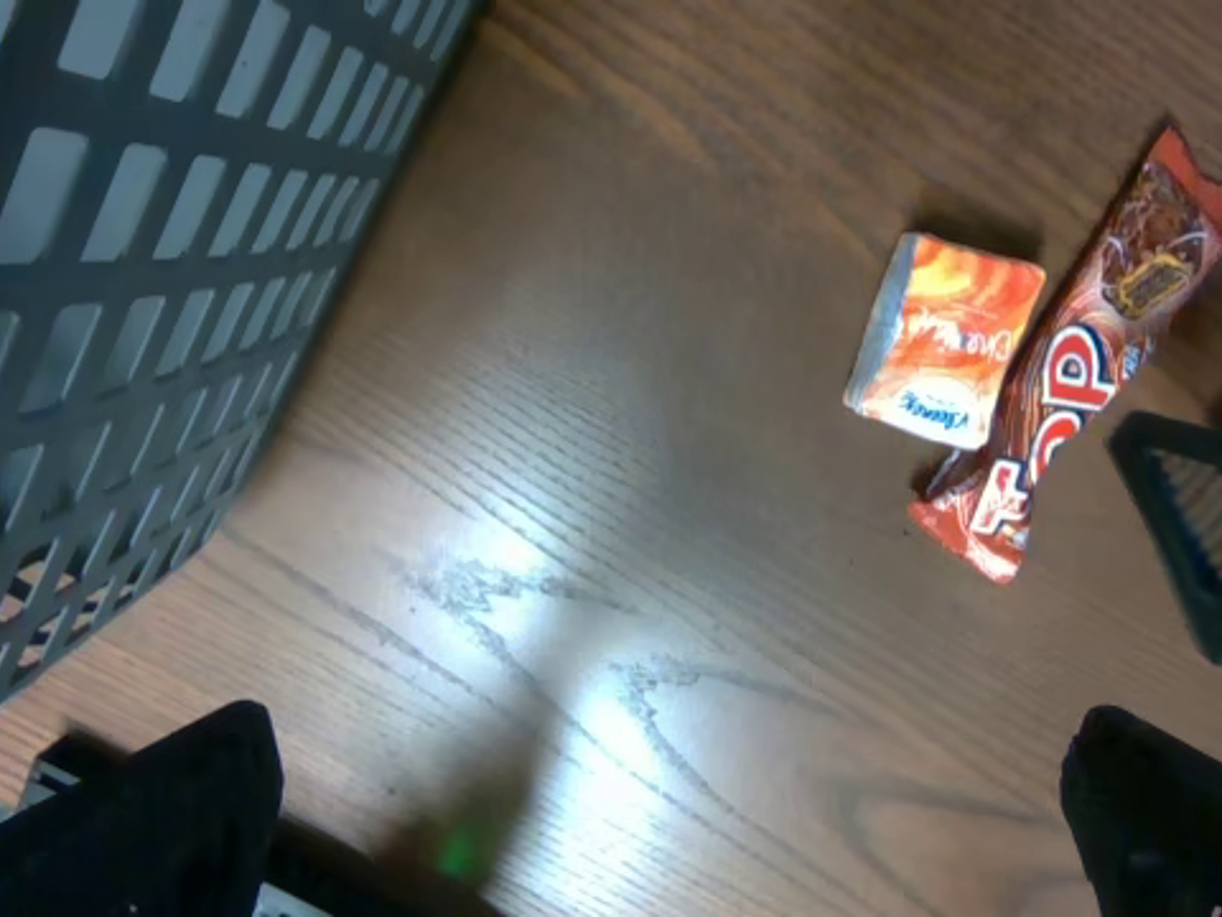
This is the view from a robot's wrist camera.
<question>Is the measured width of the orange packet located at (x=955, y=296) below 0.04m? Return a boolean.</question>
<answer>False</answer>
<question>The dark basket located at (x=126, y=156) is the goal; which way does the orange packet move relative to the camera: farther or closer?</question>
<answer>Closer</answer>
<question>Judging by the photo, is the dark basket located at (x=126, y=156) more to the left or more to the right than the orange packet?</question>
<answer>Left</answer>
